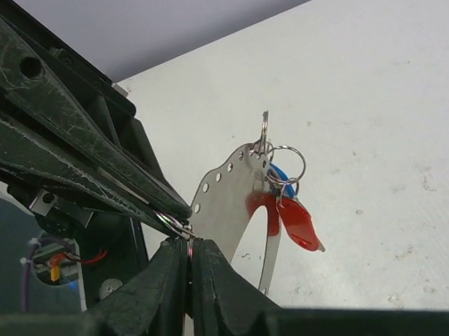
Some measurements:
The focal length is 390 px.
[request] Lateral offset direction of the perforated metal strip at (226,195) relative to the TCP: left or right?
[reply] right
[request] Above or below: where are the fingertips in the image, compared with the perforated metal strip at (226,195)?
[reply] below
